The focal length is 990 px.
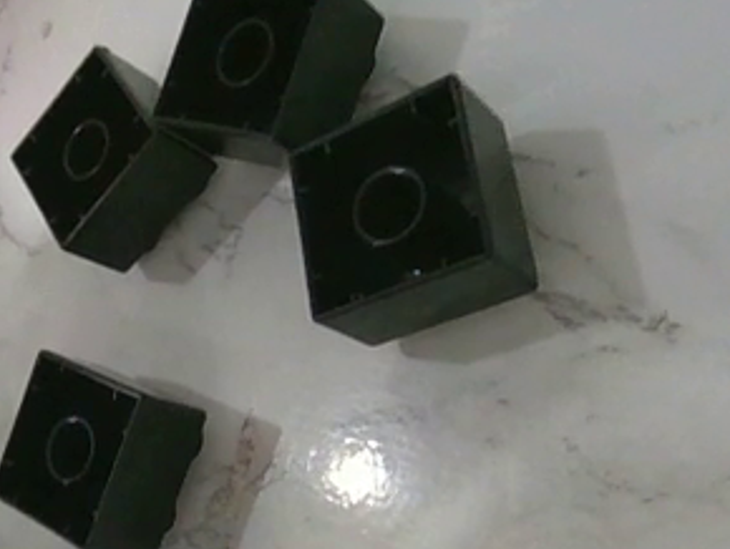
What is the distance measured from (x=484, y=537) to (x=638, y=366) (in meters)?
0.036

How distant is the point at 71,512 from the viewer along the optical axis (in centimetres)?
17.8

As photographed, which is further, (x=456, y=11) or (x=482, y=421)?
(x=456, y=11)

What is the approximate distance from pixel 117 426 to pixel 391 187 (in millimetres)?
67

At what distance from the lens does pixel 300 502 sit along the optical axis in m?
0.179

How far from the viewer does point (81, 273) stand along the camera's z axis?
227 mm

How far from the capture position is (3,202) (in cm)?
24.8

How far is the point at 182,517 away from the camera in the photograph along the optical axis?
192mm

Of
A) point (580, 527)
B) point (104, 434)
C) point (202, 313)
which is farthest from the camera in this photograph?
point (202, 313)

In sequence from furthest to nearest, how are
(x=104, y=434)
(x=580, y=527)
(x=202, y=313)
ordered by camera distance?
(x=202, y=313) → (x=104, y=434) → (x=580, y=527)

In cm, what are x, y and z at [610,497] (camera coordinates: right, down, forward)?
(3.7, 3.4, 15.3)

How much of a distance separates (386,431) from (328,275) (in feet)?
0.105

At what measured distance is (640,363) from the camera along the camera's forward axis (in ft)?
0.515

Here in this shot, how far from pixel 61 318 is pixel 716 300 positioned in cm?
14.2

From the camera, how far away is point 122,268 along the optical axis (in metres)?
0.210

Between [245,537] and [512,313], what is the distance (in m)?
0.065

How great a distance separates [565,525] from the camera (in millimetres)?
155

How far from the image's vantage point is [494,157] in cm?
16.3

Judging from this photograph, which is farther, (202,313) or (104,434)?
(202,313)

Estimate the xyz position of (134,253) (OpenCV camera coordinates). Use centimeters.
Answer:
(-4.9, -0.5, 20.9)

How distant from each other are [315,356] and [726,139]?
0.252 ft

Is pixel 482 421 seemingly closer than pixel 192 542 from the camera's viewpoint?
Yes

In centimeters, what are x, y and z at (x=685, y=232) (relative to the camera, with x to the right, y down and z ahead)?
(4.8, -0.6, 15.9)
